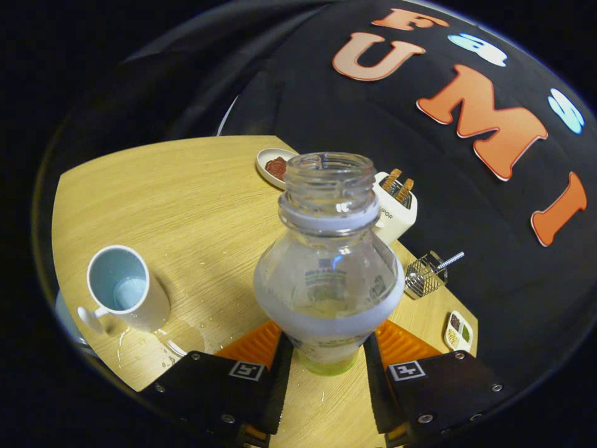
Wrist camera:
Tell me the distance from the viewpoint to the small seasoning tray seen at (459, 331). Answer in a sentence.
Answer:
The depth is 13.0in.
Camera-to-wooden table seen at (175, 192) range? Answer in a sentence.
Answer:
The wooden table seen at (175, 192) sits about 13.7in away.
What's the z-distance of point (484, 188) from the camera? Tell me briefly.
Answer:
14.7in, roughly.
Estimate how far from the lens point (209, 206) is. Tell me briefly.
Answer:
14.3in.
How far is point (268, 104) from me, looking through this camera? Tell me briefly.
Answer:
29.8in or so.
